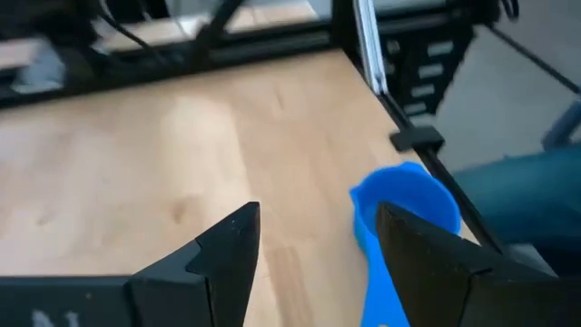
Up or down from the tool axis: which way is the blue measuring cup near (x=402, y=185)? down
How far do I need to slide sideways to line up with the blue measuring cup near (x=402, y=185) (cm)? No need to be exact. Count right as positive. 8
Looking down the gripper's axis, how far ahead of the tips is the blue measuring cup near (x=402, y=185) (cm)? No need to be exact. 14
